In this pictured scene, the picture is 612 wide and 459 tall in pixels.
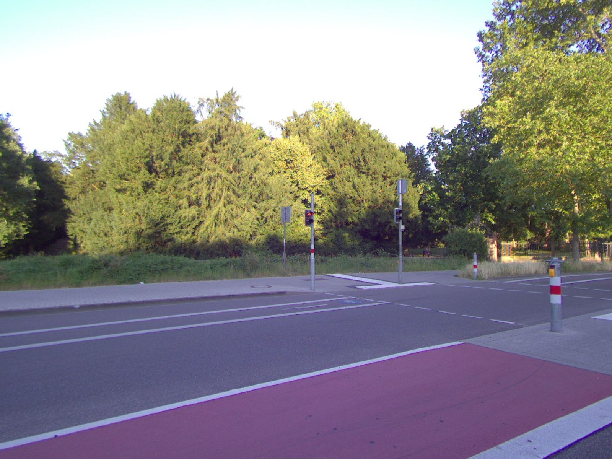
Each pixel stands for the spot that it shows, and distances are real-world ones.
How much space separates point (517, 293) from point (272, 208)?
80.9ft

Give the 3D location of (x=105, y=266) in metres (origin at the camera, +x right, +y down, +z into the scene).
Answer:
(-7.85, 1.39, 14.48)

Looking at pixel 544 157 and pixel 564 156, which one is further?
pixel 544 157

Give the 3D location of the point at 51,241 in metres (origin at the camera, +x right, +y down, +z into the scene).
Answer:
(-41.12, 1.79, 59.61)

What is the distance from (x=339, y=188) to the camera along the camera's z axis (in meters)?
38.9

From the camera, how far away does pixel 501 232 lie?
56692mm

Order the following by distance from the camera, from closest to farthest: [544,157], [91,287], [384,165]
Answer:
[91,287], [544,157], [384,165]

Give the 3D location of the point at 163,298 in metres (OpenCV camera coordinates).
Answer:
(-4.11, 1.92, 10.71)

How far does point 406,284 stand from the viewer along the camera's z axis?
14978mm

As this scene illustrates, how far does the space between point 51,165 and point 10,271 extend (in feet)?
113

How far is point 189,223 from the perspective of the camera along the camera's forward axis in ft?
113

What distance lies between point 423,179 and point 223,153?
28.7 metres

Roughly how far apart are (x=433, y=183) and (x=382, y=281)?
3827cm

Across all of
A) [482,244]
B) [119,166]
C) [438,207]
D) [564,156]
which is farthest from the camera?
[438,207]

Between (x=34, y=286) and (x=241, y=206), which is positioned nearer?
(x=34, y=286)

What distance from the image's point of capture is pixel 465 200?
156ft

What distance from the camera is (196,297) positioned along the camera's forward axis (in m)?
11.2

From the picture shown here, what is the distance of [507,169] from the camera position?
25556 millimetres

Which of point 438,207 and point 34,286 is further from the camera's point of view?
point 438,207

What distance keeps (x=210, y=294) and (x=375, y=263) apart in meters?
13.2

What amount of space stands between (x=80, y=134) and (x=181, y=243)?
60.9 feet

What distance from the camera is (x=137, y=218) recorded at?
30624 mm

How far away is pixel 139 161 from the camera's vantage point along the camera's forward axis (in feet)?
106
